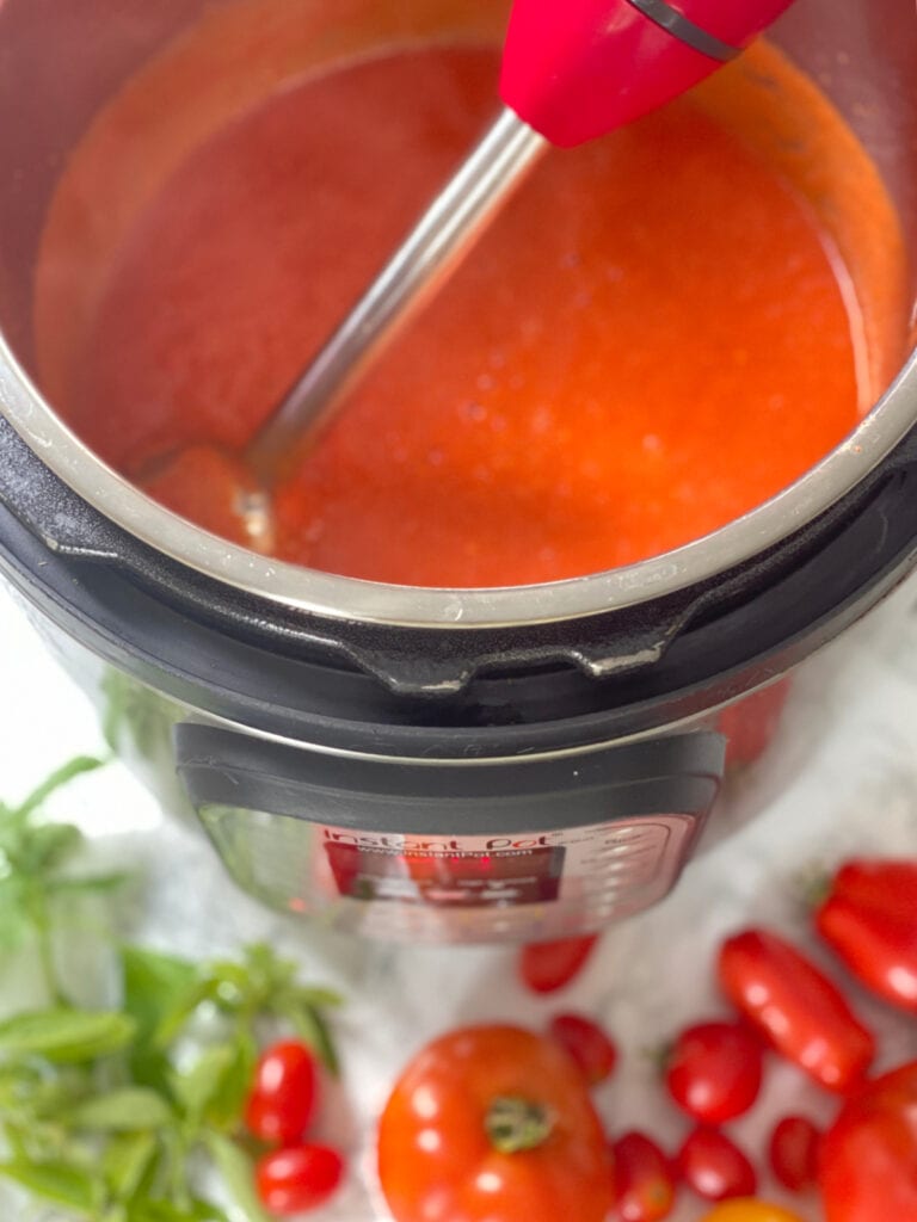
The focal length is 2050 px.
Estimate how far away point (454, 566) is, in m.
0.63
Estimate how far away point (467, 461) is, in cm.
64.5
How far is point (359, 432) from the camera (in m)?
0.65
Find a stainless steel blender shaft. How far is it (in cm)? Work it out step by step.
Location: (400, 291)
Opposite edges: (257, 474), (528, 125)
Size in the image = sqrt((528 - 257)^2 + (474 - 125)^2) = 442 px
True size ≈ 13.0 cm
Depth = focal length * true size / size in the image = 2050 * 13.0 / 442 = 60.3 cm
